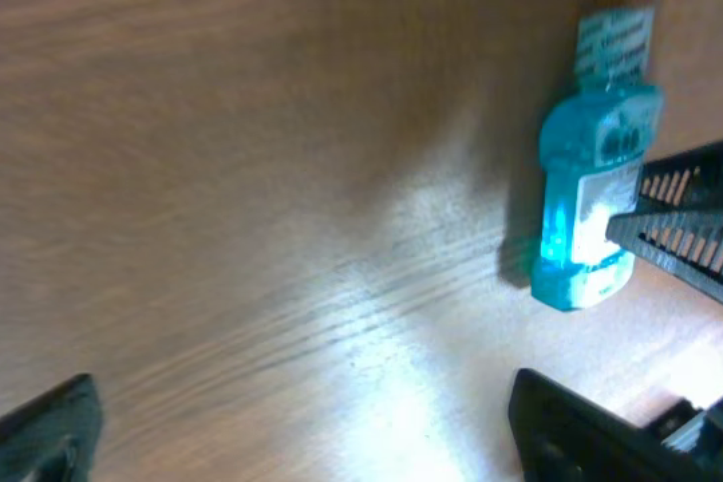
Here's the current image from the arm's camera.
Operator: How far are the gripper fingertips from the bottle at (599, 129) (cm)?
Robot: Roughly 23.4cm.
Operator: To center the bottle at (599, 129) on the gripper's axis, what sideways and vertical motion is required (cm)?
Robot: Right: 16.0cm and up: 2.4cm.
